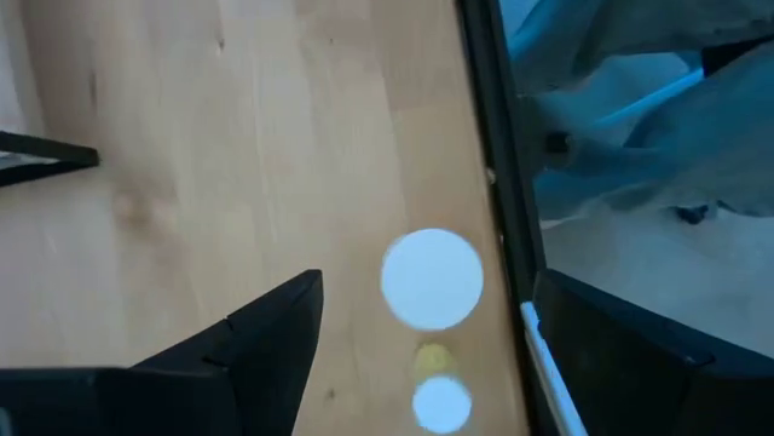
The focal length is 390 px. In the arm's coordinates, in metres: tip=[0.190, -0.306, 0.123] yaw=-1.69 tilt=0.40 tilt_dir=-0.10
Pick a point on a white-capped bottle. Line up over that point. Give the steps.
White-capped bottle: at (432, 279)
Where the gripper would land: (415, 272)
Gap right in the picture ≈ 0.007 m
Gap up in the picture ≈ -0.002 m
Picture right, in the arm's axes = (cos(yaw), sin(yaw)) = (cos(-1.69), sin(-1.69)) = (-0.119, -0.993)
Picture up, in the arm's axes = (-sin(yaw), cos(yaw)) = (0.993, -0.119)
Move = gap right × picture right + gap up × picture up = 0.007 × (-0.119, -0.993) + (-0.002) × (0.993, -0.119) = (-0.003, -0.007) m
Target = tip + move = (0.190, -0.306) + (-0.003, -0.007) = (0.187, -0.313) m
Length of the move = √((-0.003)² + (-0.007)²) = 0.008 m
Lined up before the move (within 0.02 m)? 0.008 < 0.02, so yes
